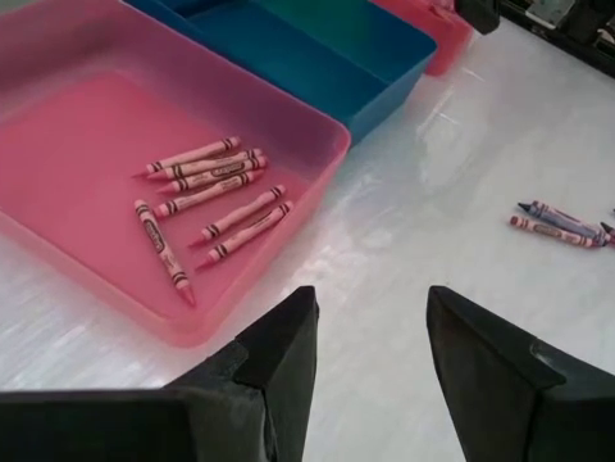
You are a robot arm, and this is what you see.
- Does the end effector have to travel left to line up with the red crayon seen at <174, 270>? True or false?
- true
- What's the distance to the red crayon seen at <174, 270> from the camera position?
- The distance from the camera to the red crayon seen at <174, 270> is 271 millimeters.
